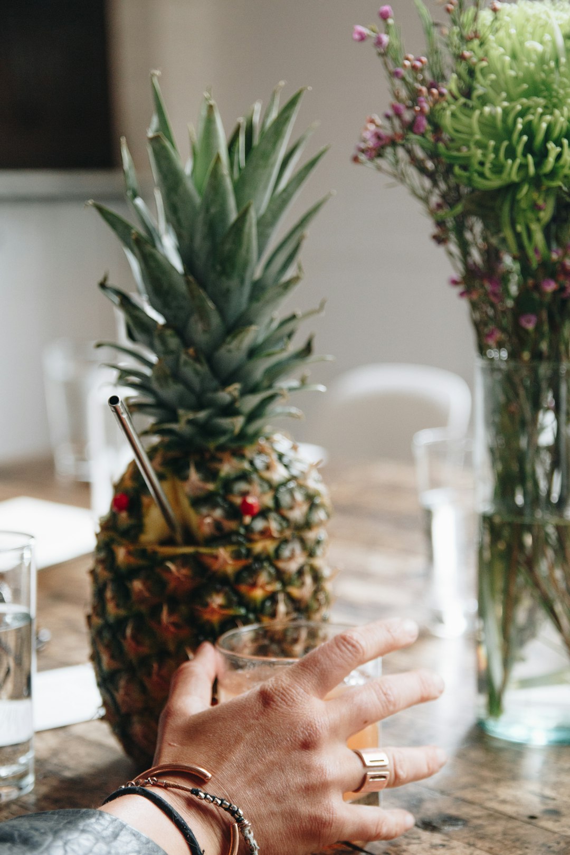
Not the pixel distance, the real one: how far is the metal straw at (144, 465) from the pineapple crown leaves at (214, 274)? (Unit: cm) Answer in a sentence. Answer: It comes to 11.2 centimeters.
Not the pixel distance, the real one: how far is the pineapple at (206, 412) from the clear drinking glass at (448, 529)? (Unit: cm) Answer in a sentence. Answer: It comes to 29.0 centimeters.
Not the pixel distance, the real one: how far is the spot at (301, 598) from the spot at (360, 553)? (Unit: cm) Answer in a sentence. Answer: It comes to 34.1 centimeters.
